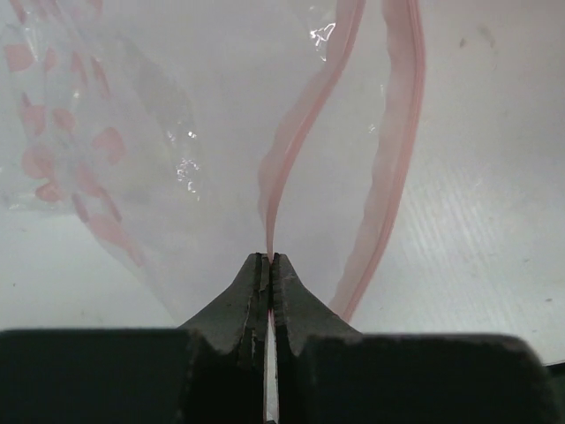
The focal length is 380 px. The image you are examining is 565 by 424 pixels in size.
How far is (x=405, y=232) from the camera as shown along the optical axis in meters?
0.28

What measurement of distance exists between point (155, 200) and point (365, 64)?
0.21 meters

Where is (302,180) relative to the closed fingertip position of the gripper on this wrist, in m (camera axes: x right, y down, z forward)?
(0.021, -0.045, 0.161)

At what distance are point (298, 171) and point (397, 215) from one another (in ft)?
0.28

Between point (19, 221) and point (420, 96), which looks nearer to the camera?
point (420, 96)

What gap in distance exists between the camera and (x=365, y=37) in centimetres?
30.6

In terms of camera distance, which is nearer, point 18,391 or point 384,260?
point 18,391

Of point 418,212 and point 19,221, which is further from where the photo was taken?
point 19,221

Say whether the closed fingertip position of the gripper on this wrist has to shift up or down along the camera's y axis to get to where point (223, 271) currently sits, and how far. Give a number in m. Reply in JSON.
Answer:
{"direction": "down", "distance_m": 0.031}

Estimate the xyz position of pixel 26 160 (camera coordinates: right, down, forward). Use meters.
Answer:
(-0.263, -0.053, 0.379)

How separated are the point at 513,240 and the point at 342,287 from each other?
12.4 centimetres

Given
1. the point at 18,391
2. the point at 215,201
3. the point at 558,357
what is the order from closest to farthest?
the point at 18,391 < the point at 558,357 < the point at 215,201

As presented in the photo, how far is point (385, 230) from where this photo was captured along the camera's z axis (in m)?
0.29

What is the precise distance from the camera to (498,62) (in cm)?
27.4

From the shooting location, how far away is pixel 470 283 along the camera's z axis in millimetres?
269

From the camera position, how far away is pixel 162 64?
1.136ft

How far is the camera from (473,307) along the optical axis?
0.27 metres

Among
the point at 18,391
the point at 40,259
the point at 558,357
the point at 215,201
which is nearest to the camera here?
the point at 18,391

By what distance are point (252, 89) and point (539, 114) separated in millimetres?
217

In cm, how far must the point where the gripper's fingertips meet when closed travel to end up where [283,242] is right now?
16.1

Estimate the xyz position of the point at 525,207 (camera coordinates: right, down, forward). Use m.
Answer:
(0.166, -0.003, 0.261)

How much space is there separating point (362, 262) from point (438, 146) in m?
0.10

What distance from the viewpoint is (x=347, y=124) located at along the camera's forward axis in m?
0.30

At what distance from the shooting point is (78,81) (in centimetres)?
36.7

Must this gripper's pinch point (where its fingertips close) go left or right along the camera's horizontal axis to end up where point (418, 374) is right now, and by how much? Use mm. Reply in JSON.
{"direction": "right", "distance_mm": 17}

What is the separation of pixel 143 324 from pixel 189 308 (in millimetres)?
46

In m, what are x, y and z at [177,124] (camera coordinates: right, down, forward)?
(-0.095, -0.079, 0.339)
